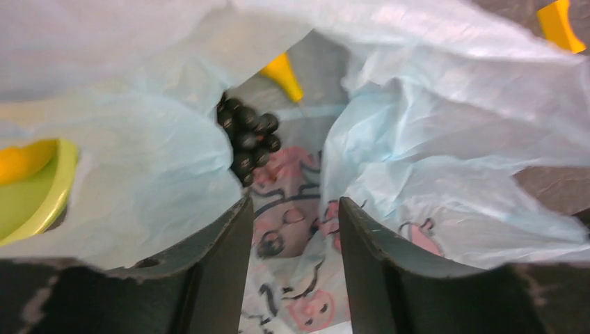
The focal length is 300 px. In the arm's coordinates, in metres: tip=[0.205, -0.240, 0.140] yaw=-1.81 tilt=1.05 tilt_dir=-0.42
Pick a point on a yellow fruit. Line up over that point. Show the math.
Yellow fruit: pixel (23, 160)
Where the gripper would land: (253, 208)
Offset right in the image ≈ -0.154 m
Offset up in the image ≈ 0.029 m
Image right, in the arm's axes = (cos(yaw), sin(yaw)) = (cos(-1.81), sin(-1.81)) = (-0.237, -0.972)
Image up, in the arm's axes = (-sin(yaw), cos(yaw)) = (0.972, -0.237)
Move = offset right × image right + offset up × image up = -0.154 × (-0.237, -0.972) + 0.029 × (0.972, -0.237) = (0.065, 0.143) m
New position = tip + move = (0.205, -0.240) + (0.065, 0.143) = (0.270, -0.097) m
Distance to move = √(0.065² + 0.143²) = 0.157 m
Lined up before the move (within 0.02 m)? 0.157 ≥ 0.02, so no
